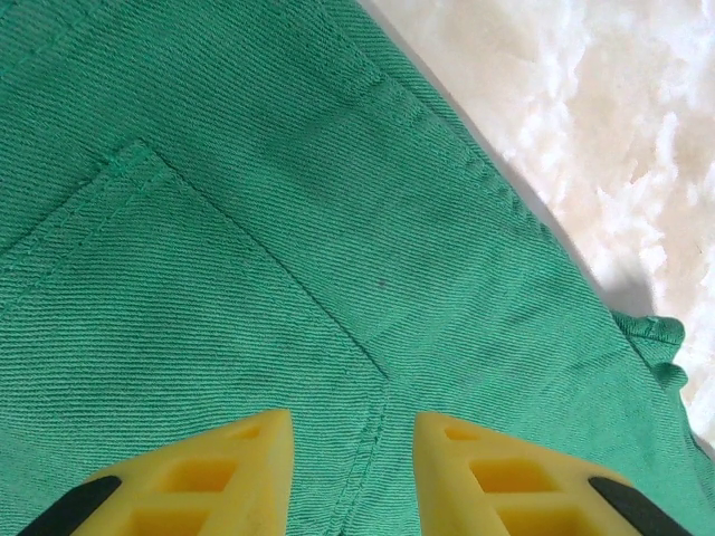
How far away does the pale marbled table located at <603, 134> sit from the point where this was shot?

The pale marbled table located at <603, 134> sits 19.8 centimeters from the camera.

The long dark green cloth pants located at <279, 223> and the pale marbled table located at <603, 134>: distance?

A straight line from the long dark green cloth pants located at <279, 223> to the pale marbled table located at <603, 134> would be 15.6 centimeters long.

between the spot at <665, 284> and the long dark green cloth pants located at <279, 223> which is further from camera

For the spot at <665, 284> versus the long dark green cloth pants located at <279, 223>, the deeper object is the spot at <665, 284>.

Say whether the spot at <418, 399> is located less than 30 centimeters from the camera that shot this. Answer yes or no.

yes

